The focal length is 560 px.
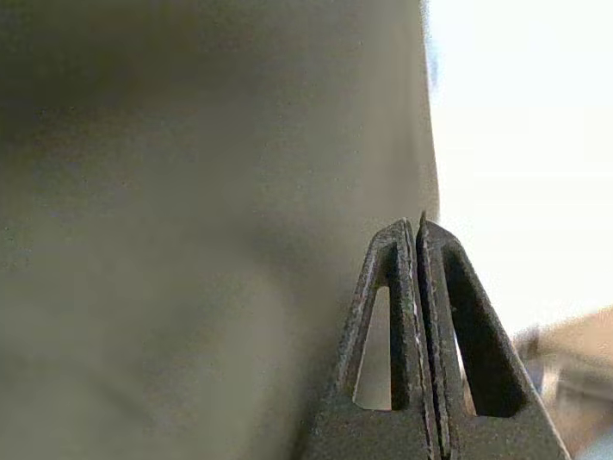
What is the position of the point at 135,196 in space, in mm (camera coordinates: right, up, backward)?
(-57, 11, -200)

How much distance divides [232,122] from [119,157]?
0.142ft

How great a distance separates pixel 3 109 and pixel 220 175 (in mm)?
72

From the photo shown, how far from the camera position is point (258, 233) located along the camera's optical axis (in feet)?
0.754

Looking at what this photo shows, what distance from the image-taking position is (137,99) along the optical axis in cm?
19.5

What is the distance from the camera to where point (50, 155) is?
0.182 m

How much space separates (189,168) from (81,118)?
39 millimetres

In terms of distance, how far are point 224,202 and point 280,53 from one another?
60 millimetres

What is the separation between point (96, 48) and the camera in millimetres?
185

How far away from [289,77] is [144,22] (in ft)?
0.186

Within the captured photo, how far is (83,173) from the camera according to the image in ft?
0.618

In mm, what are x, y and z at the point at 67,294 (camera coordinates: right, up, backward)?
(-76, -21, -188)

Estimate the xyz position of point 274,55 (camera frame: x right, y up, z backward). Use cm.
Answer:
(-1.2, 6.6, -21.9)

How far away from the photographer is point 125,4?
0.187 m

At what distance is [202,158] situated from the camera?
21.2 centimetres

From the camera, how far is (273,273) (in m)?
0.235

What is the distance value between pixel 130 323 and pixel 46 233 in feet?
0.133

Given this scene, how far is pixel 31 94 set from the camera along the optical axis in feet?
0.580
